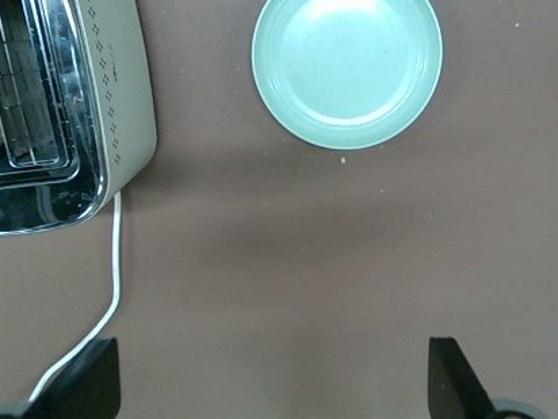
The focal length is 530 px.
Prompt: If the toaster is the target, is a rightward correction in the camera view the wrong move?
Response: yes

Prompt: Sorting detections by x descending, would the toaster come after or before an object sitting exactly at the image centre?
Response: after

